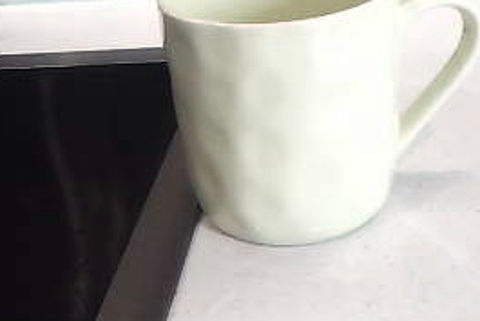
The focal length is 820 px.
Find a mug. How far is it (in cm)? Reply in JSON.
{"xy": [281, 40], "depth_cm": 27.0}
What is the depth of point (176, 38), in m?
0.290
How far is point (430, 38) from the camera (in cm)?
48.0
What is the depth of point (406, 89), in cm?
42.2
